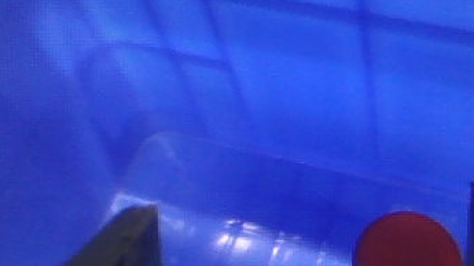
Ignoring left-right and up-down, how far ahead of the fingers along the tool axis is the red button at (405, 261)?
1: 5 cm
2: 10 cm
2
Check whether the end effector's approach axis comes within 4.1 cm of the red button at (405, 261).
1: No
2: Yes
1
